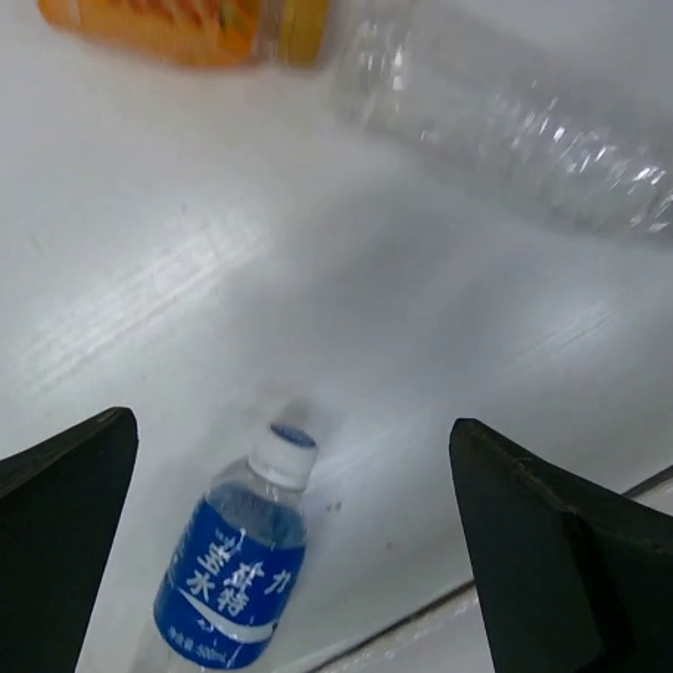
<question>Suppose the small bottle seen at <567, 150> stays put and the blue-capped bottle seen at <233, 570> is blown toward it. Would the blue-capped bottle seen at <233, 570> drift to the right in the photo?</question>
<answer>yes</answer>
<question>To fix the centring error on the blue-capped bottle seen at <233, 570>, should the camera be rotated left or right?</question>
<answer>left</answer>
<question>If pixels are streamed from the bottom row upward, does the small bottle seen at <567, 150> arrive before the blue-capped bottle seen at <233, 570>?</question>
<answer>no</answer>
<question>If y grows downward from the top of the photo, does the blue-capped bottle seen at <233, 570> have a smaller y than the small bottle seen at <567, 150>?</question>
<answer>no</answer>
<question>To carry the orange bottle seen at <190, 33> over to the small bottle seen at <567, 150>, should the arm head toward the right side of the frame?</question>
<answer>yes</answer>
